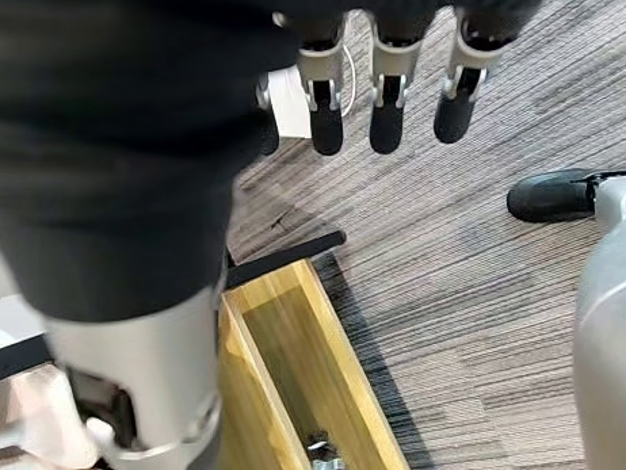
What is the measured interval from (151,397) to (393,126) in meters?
0.14

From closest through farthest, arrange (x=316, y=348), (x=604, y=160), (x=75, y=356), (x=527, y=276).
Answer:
(x=75, y=356), (x=604, y=160), (x=527, y=276), (x=316, y=348)

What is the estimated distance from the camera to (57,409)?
1.293 ft

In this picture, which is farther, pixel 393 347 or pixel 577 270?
pixel 393 347

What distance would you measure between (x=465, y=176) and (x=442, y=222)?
7.8 cm

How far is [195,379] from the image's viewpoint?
0.07 meters

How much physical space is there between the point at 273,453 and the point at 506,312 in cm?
38.8

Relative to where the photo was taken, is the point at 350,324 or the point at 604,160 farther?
the point at 350,324

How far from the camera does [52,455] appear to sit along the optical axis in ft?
1.29

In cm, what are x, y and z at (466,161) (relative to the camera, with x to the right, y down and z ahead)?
(22.6, -10.8, 62.6)

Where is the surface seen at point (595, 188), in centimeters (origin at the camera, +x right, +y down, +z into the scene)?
(31.9, -5.2, 48.3)

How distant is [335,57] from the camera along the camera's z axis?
0.423 ft

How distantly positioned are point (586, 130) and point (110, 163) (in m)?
0.63

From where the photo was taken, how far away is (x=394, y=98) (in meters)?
0.16

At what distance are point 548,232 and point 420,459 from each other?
0.46 meters

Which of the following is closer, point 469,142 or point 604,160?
point 604,160

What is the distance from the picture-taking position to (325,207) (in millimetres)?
765

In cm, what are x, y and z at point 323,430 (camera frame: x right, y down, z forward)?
(1.8, 33.3, 72.7)

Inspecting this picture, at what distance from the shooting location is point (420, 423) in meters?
0.75

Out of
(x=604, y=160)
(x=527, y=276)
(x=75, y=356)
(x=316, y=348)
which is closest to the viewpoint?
(x=75, y=356)

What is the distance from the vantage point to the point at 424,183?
0.66m

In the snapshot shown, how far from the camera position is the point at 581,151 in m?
0.55

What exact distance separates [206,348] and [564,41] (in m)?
0.63
